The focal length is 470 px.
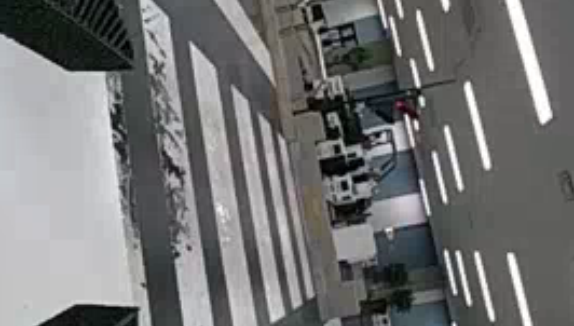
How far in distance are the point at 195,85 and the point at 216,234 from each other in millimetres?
1094

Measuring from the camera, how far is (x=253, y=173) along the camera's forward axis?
4526mm

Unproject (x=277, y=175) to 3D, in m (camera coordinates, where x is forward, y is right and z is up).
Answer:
(5.668, -0.112, -0.161)

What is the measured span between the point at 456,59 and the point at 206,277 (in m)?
5.592

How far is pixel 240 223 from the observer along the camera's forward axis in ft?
12.567

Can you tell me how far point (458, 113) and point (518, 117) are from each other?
2840 millimetres

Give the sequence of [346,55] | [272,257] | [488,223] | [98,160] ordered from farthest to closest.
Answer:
[346,55] > [488,223] > [272,257] > [98,160]

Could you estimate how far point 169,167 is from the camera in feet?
9.019

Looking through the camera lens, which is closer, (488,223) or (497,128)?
(497,128)

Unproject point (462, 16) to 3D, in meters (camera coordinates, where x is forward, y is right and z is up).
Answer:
(6.234, 2.348, 1.956)

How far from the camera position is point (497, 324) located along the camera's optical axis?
7.599m

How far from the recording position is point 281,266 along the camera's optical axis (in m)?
4.813

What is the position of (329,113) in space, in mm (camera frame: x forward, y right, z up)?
(9144, 824, 956)

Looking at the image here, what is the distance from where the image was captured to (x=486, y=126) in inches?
239.40

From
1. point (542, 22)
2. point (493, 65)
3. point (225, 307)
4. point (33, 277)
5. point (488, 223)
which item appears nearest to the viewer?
point (33, 277)

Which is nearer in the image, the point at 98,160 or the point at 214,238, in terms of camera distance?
the point at 98,160

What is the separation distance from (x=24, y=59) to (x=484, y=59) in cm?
582.1

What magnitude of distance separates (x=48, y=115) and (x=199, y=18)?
3603mm

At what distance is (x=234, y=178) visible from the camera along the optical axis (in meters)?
3.926

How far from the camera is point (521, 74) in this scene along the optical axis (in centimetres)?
450.4

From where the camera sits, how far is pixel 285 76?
712.7 centimetres

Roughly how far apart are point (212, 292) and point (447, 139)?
680.4 centimetres

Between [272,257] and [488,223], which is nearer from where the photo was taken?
[272,257]
